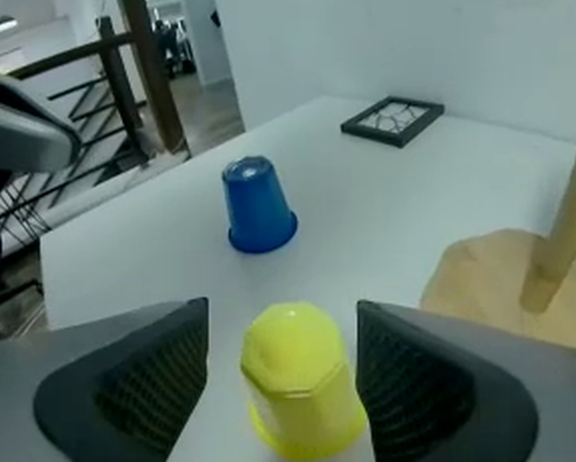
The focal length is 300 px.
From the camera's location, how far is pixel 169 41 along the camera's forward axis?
431.4 cm

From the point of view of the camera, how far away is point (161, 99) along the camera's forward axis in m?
1.846

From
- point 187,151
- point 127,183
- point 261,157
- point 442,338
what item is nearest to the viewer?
point 442,338

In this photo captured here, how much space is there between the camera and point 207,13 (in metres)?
3.663

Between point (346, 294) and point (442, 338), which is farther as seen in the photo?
point (346, 294)

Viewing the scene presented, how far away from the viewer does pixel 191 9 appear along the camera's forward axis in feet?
11.751

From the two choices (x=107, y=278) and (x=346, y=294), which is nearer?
(x=346, y=294)

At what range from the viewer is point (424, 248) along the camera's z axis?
26.7 centimetres

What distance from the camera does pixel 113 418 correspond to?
0.059 metres

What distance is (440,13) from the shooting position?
14.11 inches

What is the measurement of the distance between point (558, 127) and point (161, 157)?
2273 millimetres

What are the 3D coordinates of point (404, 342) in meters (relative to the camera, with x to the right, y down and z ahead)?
(0.031, 0.031, 0.079)

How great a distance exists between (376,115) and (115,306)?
18.25 inches

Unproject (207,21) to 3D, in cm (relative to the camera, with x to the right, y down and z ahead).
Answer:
(-123.4, -310.1, 374.0)

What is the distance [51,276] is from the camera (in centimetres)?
31.2

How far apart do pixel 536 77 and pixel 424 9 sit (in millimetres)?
203

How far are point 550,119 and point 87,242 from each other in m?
0.659

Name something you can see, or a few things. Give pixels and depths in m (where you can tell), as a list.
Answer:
- yellow cup (304, 384)
- blue cup (259, 203): 0.276 m
